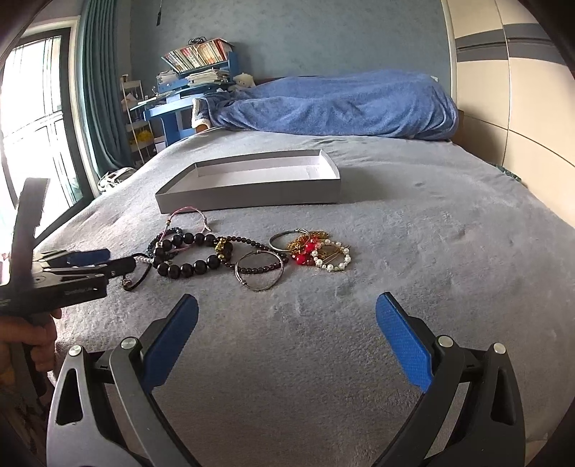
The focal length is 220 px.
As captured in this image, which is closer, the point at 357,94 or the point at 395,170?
the point at 395,170

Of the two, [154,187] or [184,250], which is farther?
[154,187]

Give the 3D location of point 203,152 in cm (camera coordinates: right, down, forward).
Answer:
(-29.2, -30.0, 71.5)

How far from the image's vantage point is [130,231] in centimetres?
29.9

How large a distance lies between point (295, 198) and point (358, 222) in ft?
0.314

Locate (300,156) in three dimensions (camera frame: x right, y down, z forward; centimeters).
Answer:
(3.4, -17.3, 45.9)

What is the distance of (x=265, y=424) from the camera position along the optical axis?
9.4cm

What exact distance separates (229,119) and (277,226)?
0.995 meters

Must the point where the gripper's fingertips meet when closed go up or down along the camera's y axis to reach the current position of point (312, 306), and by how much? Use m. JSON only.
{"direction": "down", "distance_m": 0.020}

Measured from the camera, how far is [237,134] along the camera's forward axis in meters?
0.989

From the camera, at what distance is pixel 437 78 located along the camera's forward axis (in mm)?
1191

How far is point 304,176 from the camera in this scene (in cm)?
41.2

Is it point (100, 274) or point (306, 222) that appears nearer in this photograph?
point (100, 274)

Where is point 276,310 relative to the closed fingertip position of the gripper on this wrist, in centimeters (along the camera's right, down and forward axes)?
(-0.8, 2.2, 4.0)

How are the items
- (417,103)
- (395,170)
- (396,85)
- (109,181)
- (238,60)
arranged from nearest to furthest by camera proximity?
(395,170) < (417,103) < (396,85) < (109,181) < (238,60)

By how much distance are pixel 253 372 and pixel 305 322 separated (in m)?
0.055

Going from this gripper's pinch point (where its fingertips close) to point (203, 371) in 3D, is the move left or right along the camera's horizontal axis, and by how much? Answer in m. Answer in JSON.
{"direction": "left", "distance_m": 0.056}

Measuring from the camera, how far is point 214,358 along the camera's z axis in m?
0.132

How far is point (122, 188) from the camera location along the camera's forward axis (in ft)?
1.513

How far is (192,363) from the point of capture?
0.127m

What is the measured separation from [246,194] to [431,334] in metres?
0.284

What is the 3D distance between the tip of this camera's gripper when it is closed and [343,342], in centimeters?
5.6

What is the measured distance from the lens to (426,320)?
141 millimetres

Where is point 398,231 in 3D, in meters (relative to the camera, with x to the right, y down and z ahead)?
(0.139, -0.005, 0.247)

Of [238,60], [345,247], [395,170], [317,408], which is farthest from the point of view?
[238,60]

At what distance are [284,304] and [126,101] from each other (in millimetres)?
2447

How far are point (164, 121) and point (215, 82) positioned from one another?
2.685ft
